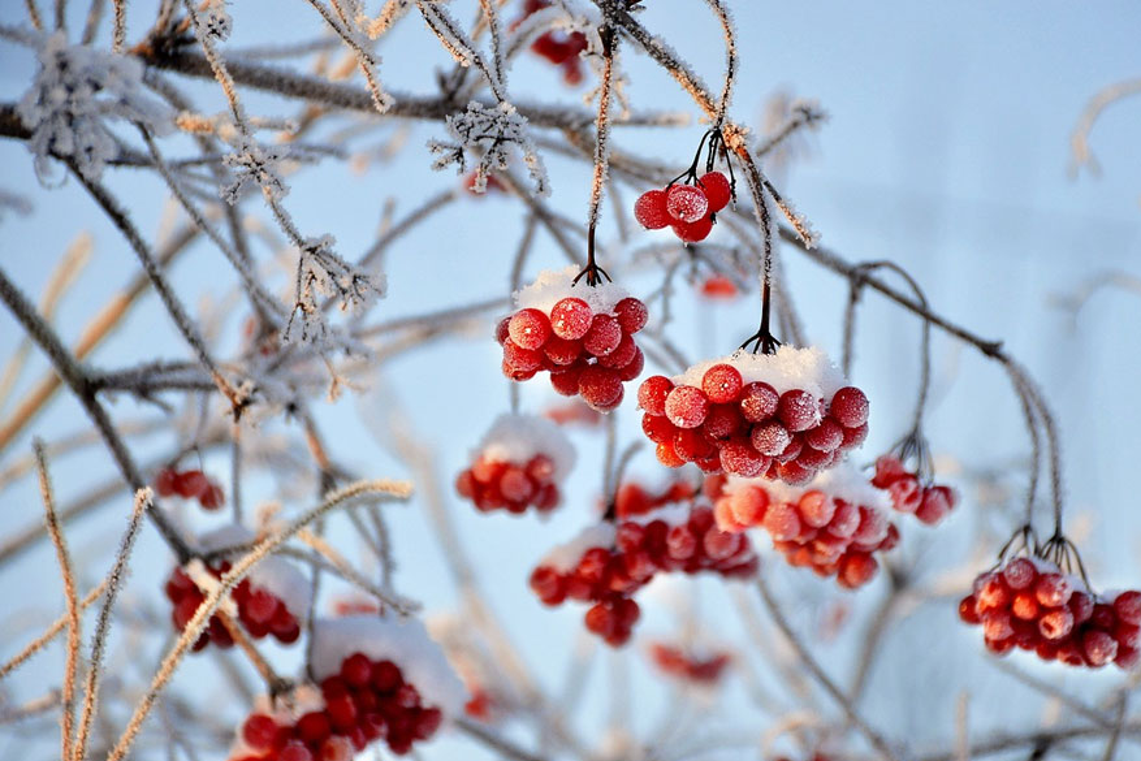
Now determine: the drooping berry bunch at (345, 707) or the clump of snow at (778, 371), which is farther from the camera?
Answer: The drooping berry bunch.
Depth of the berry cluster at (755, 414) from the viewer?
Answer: Approx. 24.2 centimetres.
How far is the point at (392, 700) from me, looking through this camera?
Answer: Approx. 32.9 centimetres.
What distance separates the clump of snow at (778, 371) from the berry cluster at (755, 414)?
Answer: Approx. 1.2 centimetres.
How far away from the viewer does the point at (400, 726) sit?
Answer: Approx. 33.1 centimetres.
